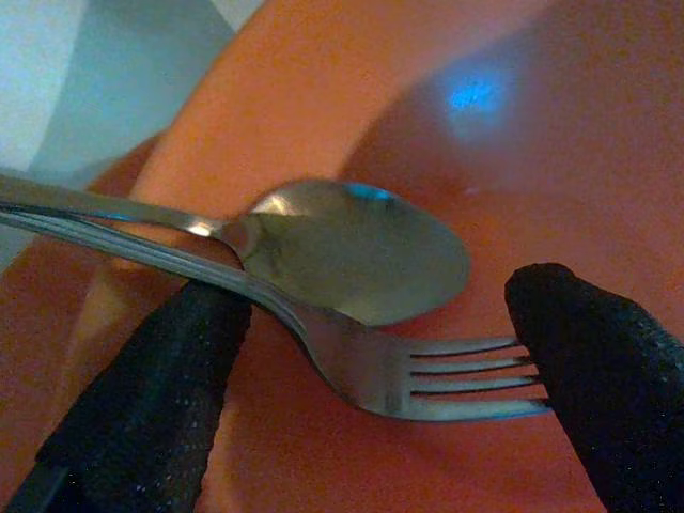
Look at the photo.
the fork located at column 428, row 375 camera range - 98 mm.
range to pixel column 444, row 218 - 147 mm.
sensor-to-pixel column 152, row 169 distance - 85 mm.
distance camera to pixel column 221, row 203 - 99 mm.
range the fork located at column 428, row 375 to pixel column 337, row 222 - 46 mm.
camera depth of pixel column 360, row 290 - 116 mm.
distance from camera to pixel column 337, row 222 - 118 mm.
